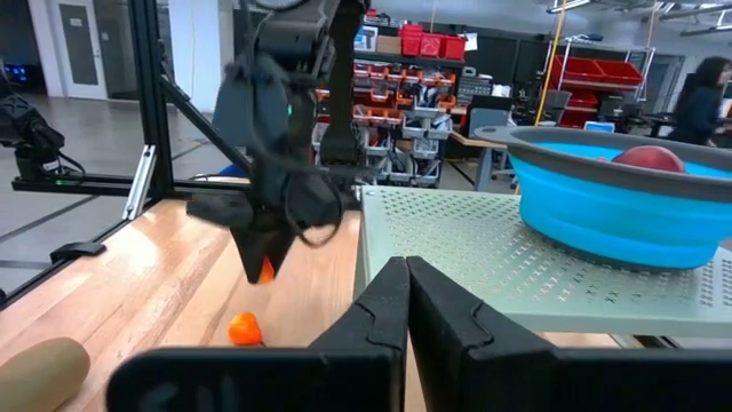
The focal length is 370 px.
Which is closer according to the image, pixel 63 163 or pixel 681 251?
pixel 681 251

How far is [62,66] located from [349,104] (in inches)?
235.59

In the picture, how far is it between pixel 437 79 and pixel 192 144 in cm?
275.5

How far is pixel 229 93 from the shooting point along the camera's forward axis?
298 mm

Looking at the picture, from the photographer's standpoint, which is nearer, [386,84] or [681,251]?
[681,251]

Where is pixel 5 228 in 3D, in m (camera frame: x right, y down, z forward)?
(-2.334, 0.129, 2.357)

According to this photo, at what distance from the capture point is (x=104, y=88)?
4.96 meters

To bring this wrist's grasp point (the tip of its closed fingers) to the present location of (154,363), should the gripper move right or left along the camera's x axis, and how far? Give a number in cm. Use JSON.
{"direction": "left", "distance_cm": 3.1}

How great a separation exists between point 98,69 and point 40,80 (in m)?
0.72

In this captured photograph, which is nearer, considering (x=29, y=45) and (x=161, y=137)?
(x=161, y=137)

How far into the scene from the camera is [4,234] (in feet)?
7.52

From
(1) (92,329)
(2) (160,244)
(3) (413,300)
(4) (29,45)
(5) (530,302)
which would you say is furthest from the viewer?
(4) (29,45)

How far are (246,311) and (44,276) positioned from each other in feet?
0.96

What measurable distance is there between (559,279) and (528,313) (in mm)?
56

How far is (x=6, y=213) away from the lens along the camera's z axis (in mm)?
2571

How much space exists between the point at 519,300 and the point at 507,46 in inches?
198.55

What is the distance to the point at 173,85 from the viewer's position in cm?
67.7

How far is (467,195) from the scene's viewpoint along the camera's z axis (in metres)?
0.42

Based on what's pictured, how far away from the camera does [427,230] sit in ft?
1.02

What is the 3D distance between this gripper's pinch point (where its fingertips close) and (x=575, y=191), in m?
0.20

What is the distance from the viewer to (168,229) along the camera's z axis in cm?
61.9

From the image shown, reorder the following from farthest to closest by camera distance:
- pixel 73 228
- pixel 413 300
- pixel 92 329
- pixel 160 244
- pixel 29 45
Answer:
pixel 29 45 → pixel 73 228 → pixel 160 244 → pixel 92 329 → pixel 413 300

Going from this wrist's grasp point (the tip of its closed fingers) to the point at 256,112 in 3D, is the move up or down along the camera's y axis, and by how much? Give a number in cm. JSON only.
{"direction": "up", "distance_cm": 9.6}

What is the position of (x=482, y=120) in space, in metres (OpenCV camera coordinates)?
(0.733, -0.558, 2.349)

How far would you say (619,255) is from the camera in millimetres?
259

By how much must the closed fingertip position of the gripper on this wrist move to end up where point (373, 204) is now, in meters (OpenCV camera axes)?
(-0.004, -0.022, 0.254)

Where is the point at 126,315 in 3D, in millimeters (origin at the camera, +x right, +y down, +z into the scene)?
(-268, 119, 407)
